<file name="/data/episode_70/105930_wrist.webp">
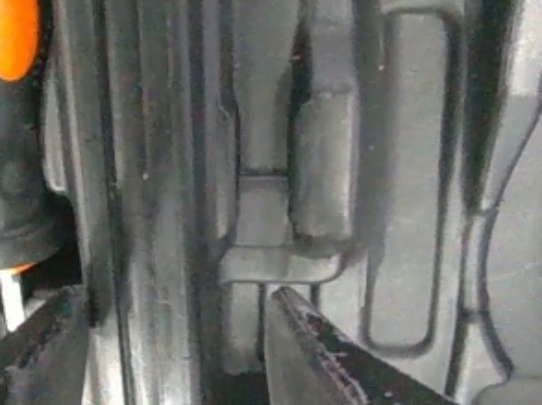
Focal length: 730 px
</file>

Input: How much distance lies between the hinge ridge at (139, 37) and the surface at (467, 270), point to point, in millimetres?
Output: 87 millimeters.
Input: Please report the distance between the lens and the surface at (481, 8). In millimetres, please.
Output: 135 millimeters.
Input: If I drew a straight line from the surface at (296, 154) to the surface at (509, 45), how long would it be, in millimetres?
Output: 42 millimeters.
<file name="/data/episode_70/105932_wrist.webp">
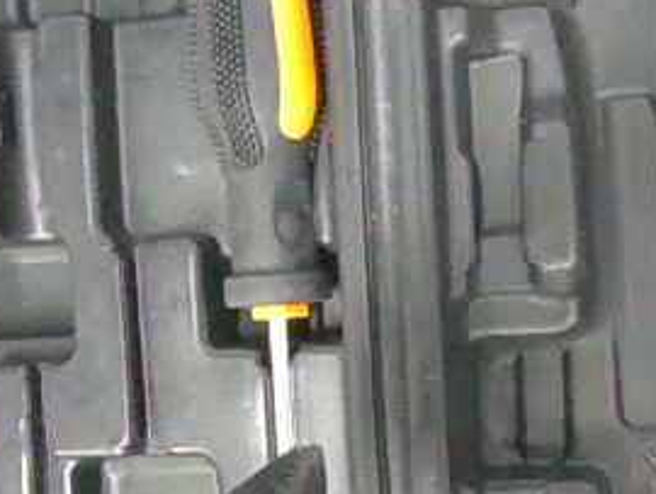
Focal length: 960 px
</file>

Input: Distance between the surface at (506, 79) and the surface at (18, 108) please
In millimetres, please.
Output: 122 millimeters.
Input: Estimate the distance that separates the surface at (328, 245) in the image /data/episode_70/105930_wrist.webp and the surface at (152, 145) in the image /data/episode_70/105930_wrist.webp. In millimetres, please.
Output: 40 millimeters.
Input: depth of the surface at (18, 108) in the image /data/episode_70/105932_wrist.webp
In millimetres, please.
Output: 254 millimeters.
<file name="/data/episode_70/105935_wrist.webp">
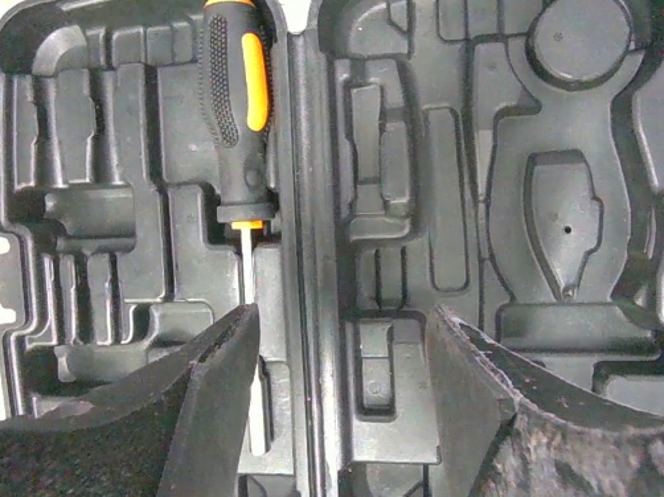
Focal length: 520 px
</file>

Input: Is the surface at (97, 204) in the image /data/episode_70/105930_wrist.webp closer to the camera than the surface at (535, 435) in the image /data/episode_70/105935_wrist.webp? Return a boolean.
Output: False
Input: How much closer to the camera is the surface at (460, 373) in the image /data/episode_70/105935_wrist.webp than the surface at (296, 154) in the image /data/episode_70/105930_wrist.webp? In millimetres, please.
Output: 33 millimeters.
